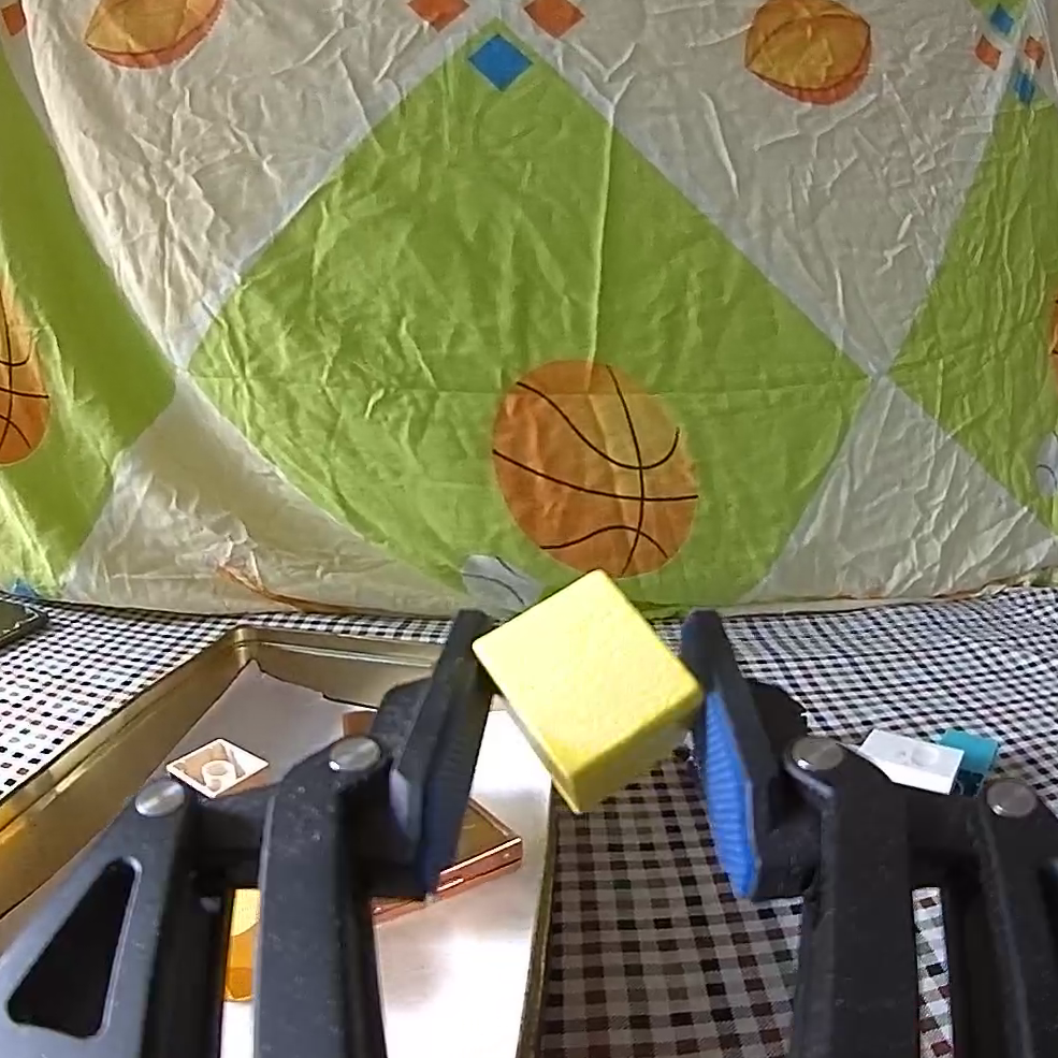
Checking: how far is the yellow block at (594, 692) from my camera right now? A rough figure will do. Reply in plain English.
The yellow block at (594, 692) sits 9 centimeters from the camera.
